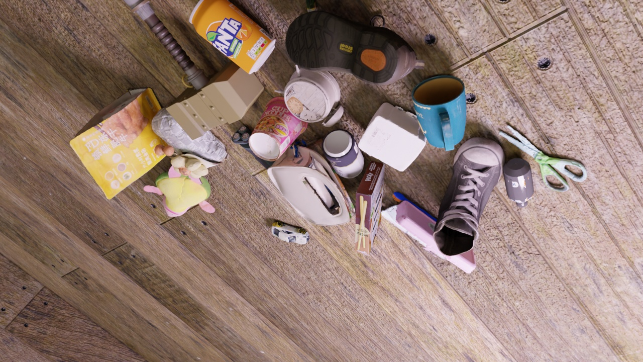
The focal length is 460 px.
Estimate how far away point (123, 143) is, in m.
1.009
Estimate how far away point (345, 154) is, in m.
0.885
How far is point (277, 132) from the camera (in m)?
0.883
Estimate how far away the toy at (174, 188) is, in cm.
121.8
